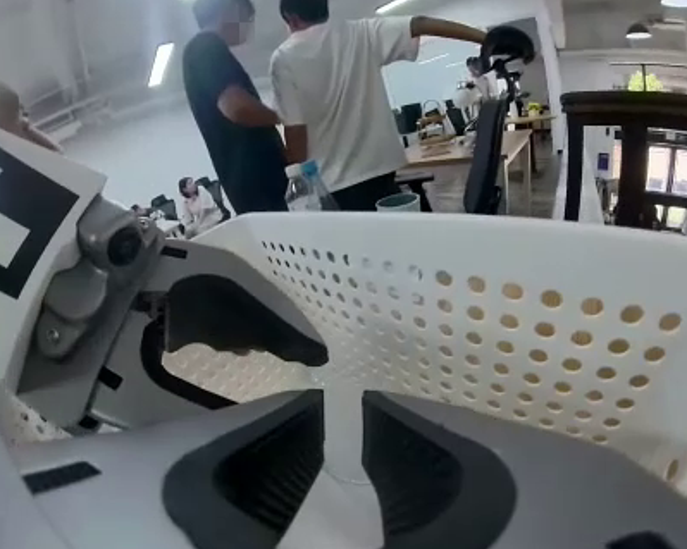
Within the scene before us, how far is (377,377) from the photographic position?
0.219 metres

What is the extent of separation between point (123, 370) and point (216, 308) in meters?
0.069

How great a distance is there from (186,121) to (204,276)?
5.726 meters

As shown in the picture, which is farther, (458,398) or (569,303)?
(458,398)

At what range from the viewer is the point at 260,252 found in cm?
25.5

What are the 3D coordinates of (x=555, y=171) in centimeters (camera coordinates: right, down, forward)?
(284.2, -136.1, 278.3)

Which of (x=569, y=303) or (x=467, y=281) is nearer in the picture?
(x=569, y=303)

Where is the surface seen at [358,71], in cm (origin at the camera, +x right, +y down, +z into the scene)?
(5.7, -73.6, 79.6)

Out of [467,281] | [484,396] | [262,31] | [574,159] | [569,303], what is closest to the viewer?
[569,303]

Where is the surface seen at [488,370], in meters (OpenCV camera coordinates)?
(0.080, 0.054, 0.130)

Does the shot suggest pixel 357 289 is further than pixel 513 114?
No

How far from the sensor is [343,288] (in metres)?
0.188

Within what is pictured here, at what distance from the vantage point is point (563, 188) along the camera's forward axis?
2316mm

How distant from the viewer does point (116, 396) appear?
0.086m

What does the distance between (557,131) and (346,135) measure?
4663 mm

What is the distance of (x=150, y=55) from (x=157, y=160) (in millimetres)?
1921

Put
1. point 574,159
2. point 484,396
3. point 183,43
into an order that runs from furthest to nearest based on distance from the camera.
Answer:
point 183,43 > point 574,159 > point 484,396

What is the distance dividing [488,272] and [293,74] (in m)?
0.985

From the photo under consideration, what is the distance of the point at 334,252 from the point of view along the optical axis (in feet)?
0.569

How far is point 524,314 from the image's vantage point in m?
0.103

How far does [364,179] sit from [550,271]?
37.72 inches

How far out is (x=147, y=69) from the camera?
10.359 ft

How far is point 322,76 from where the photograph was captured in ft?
2.566
